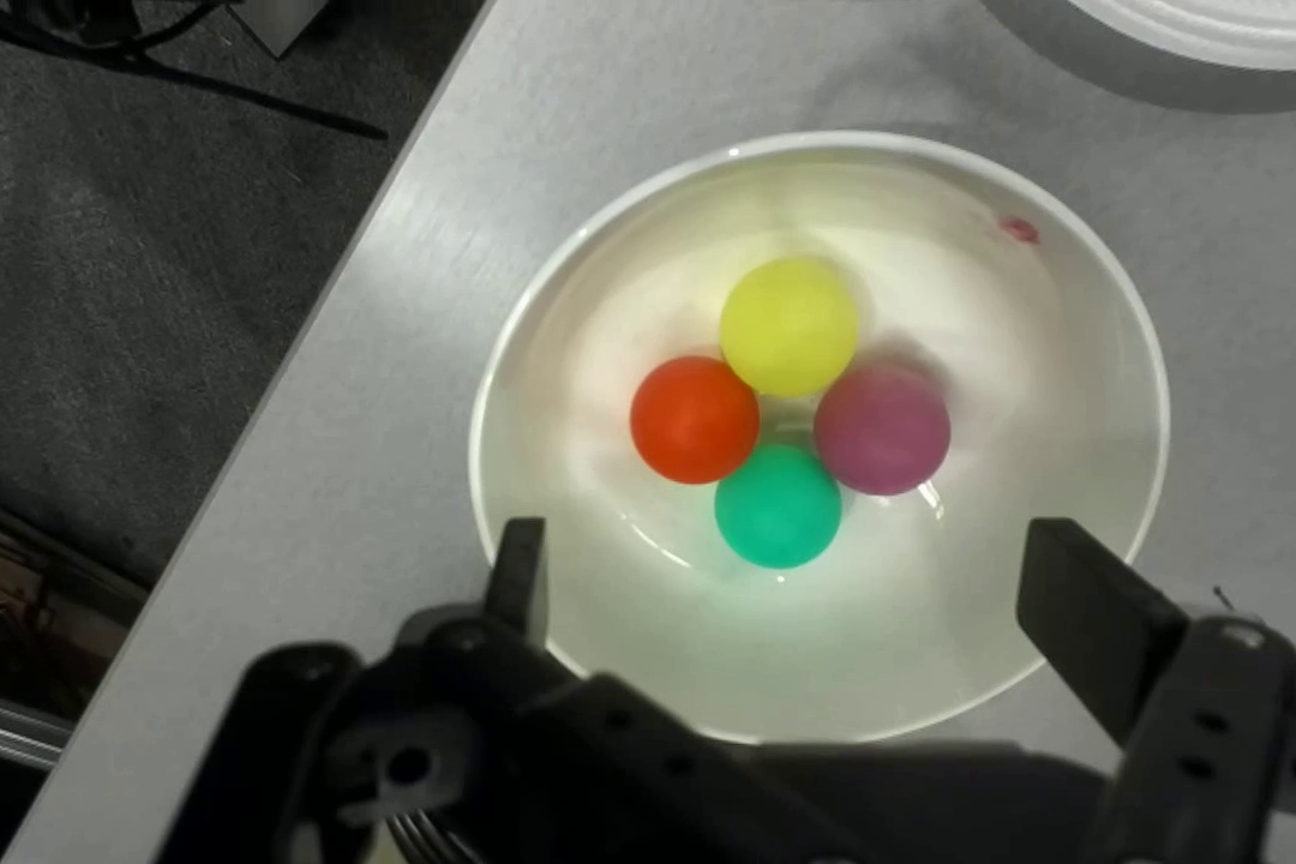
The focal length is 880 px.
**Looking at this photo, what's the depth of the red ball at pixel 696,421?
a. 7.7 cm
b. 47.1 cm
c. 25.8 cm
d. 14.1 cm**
c

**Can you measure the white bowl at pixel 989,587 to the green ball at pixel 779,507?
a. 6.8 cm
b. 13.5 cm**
a

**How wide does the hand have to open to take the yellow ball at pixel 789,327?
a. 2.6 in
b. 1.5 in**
b

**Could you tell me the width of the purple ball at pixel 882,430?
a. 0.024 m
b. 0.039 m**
b

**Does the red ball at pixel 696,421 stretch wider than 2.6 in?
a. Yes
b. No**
b

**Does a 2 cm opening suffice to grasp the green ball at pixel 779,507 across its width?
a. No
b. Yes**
a

